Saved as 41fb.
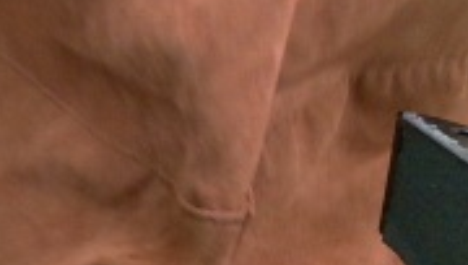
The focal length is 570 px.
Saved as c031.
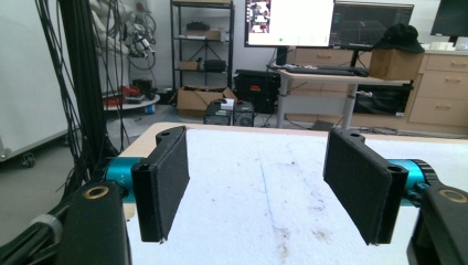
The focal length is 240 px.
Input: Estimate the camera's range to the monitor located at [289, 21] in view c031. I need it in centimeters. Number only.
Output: 166.3
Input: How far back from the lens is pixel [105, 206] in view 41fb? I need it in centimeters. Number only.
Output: 16.9
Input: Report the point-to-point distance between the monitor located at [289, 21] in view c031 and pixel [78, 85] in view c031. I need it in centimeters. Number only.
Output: 136.3
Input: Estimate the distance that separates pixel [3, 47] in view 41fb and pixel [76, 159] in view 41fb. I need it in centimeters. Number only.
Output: 4.0
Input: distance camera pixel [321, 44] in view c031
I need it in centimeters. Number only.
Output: 173.5
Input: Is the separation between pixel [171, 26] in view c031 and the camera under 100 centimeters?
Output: no
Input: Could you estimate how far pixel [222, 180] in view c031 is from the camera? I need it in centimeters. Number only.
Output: 30.7
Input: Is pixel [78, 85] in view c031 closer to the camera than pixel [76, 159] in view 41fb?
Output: no
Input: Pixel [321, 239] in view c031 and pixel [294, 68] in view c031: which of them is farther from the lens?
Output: pixel [294, 68] in view c031
